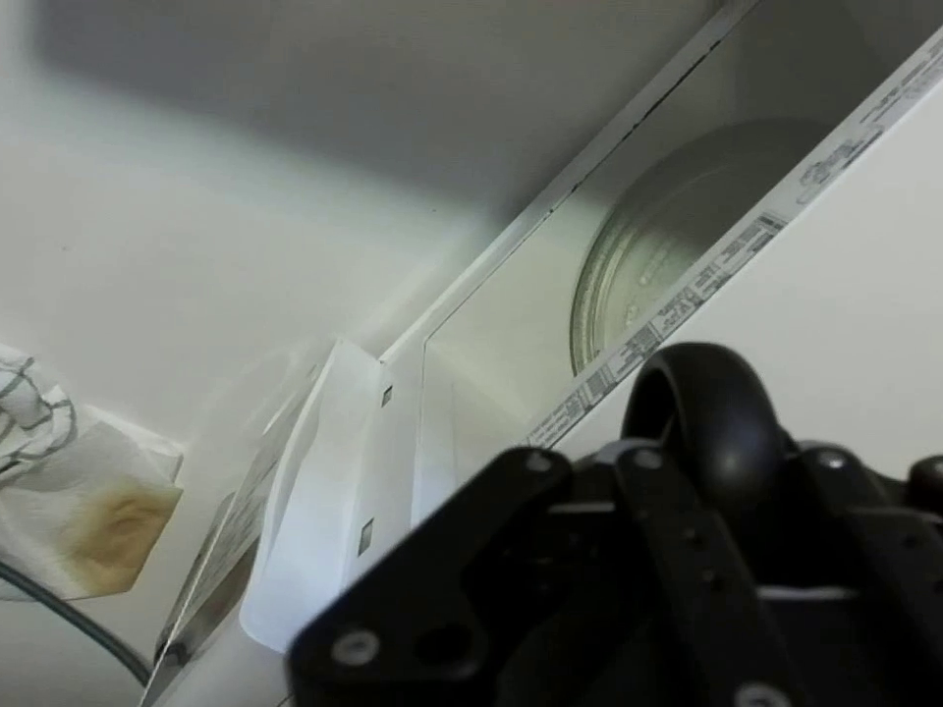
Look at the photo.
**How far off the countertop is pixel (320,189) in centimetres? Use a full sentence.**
Pixel (320,189) is 0.0cm above the countertop.

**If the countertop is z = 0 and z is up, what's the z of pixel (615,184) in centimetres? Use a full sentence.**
Relative to the countertop, the height of pixel (615,184) is 3.9cm.

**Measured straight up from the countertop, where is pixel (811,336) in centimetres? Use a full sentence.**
Relative to the countertop, the height of pixel (811,336) is 29.8cm.

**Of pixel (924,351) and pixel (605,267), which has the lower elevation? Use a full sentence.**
Of pixel (924,351) and pixel (605,267), pixel (605,267) is lower.

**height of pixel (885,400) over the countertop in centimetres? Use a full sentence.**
Relative to the countertop, the height of pixel (885,400) is 29.8cm.

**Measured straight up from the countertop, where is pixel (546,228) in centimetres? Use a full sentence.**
Relative to the countertop, the height of pixel (546,228) is 3.9cm.

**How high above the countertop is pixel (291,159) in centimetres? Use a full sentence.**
Relative to the countertop, the height of pixel (291,159) is 0.0cm.

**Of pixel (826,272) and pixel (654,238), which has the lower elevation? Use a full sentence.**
The one that's lower is pixel (654,238).

